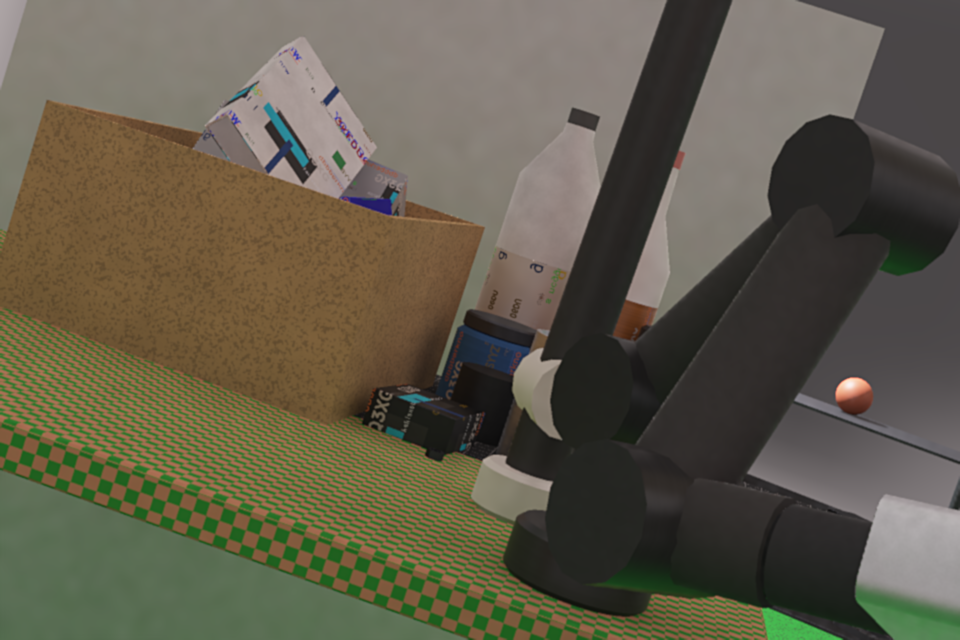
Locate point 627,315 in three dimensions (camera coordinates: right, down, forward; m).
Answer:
(0.141, -0.004, 1.594)

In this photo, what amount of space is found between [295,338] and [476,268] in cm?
75.3

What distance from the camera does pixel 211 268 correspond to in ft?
4.30

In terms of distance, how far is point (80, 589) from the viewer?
2122 millimetres

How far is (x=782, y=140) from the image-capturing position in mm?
1983

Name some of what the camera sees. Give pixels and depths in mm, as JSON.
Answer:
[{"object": "box", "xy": [422, 418], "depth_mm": 1337}]

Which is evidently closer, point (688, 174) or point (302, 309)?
point (302, 309)

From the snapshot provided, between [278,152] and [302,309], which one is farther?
[278,152]

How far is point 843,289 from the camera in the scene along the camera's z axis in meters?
0.88

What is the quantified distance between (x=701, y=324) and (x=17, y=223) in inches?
24.88

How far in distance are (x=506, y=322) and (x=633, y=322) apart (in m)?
0.12

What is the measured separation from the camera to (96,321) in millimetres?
1329

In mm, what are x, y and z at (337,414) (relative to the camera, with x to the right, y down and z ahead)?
(-113, 75, 1322)

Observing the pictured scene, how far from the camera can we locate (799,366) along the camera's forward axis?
86.1 cm

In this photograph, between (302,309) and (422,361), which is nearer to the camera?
(302,309)

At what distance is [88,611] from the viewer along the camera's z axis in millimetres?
2122

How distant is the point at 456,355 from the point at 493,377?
13.3cm

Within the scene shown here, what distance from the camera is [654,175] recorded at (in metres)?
1.15
